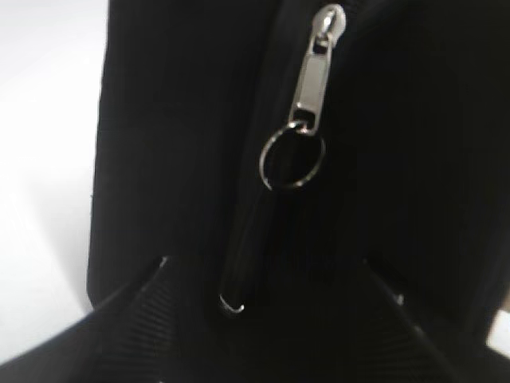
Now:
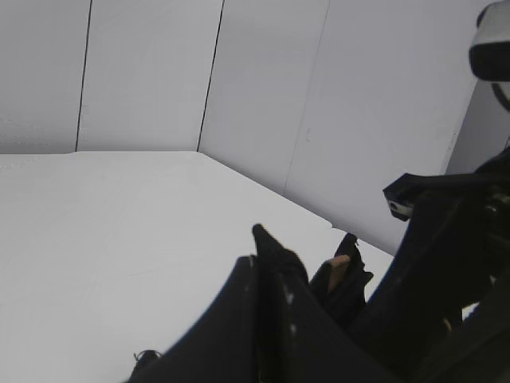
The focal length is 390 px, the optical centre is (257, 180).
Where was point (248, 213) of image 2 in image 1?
out of view
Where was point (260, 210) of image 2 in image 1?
out of view
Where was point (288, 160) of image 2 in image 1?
out of view
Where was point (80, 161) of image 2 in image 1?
out of view
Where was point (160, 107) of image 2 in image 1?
out of view
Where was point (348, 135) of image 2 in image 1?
out of view
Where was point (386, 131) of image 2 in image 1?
out of view
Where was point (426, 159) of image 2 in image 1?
out of view
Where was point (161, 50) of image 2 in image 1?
out of view
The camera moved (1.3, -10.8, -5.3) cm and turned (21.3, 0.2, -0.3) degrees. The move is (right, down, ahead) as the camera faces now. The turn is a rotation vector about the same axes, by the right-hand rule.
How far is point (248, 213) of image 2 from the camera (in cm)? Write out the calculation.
In image 1: out of view, so can't triangulate
Depth by eye ≈ 69.9 cm
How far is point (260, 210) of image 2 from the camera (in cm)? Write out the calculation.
In image 1: out of view, so can't triangulate
Depth by eye ≈ 72.9 cm
